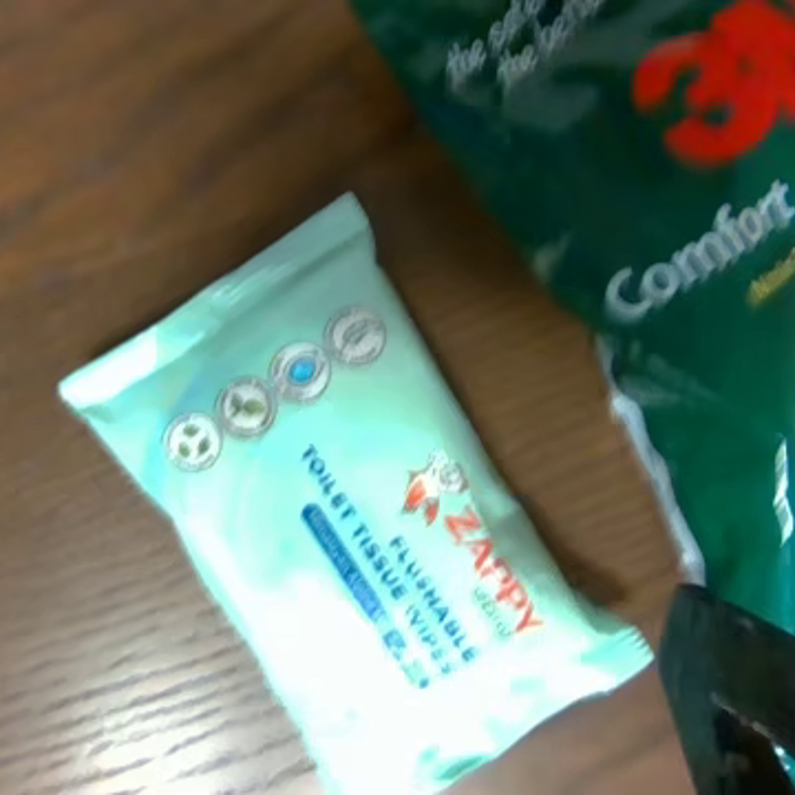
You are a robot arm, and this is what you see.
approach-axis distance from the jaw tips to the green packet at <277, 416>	4 inches.
